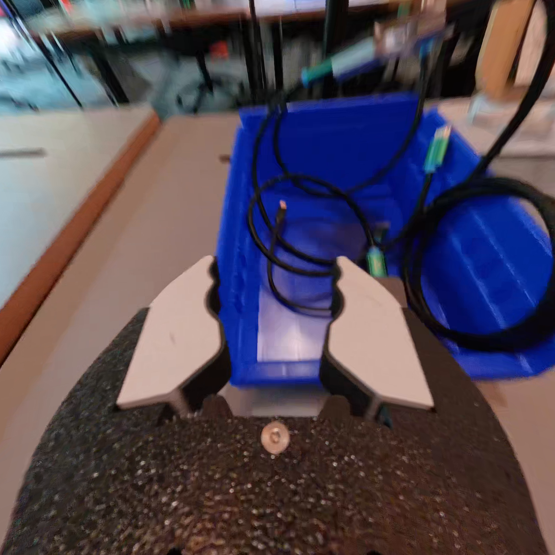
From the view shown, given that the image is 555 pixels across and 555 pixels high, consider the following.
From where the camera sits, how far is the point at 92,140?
0.433 meters

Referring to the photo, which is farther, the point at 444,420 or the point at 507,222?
the point at 507,222

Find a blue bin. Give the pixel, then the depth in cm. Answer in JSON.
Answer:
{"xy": [324, 144], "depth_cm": 30.2}

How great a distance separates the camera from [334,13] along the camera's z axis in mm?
516

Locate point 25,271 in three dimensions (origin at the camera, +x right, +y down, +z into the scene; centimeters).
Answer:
(-29.6, -0.7, 27.3)

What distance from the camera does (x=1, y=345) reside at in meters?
0.245

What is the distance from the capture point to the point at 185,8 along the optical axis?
1.140 metres

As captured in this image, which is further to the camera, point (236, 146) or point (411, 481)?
point (236, 146)

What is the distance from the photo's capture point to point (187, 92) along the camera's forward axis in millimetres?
2358

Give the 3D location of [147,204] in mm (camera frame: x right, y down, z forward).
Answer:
(-201, -113, 360)

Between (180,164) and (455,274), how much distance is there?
0.438 metres

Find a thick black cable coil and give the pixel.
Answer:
(480,264)

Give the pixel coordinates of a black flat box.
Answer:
(393, 286)

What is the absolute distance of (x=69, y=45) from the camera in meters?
1.306

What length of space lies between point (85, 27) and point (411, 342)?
1.967 meters

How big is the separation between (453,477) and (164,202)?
408 millimetres

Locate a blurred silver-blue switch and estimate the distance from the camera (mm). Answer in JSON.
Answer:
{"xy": [399, 39], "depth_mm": 141}

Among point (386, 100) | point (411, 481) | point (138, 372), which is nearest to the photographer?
point (411, 481)

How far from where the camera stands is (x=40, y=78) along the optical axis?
301.5 cm

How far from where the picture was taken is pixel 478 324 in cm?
19.0

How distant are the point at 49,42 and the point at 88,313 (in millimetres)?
3132
